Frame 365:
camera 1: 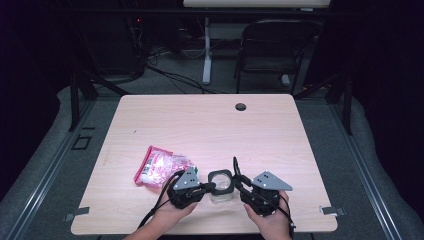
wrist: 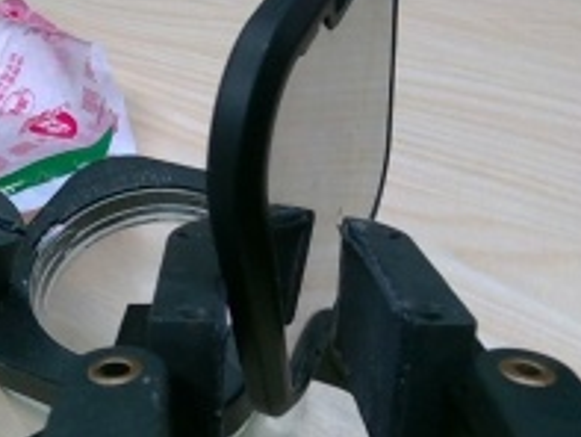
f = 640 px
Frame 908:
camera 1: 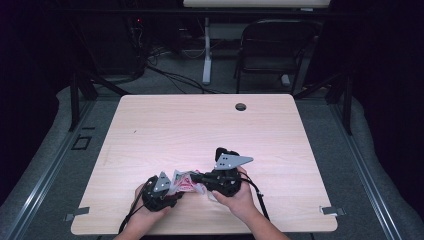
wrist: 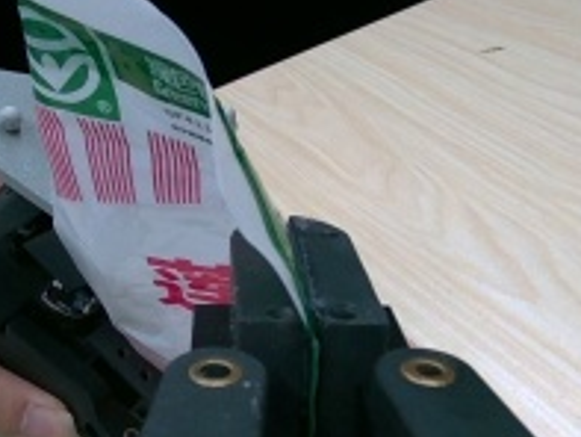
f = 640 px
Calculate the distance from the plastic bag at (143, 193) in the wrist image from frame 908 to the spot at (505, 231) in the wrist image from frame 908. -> 23 cm
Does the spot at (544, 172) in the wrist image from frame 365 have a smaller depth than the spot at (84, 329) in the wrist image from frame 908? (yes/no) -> no
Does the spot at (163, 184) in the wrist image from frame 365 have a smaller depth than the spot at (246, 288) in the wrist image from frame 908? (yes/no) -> no
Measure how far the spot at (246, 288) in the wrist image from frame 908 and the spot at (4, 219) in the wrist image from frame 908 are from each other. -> 12 cm
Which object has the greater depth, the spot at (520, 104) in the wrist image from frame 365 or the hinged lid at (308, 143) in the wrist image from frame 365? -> the spot at (520, 104) in the wrist image from frame 365
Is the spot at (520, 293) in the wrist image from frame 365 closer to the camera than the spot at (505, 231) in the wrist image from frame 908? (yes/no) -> yes
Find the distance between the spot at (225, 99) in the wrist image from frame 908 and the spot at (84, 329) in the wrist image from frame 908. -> 31 cm
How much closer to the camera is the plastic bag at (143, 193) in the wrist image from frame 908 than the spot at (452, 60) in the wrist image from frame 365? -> 24 cm
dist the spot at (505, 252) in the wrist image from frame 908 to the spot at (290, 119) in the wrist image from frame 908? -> 18 cm
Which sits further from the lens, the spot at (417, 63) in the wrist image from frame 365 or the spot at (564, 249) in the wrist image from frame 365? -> the spot at (417, 63) in the wrist image from frame 365
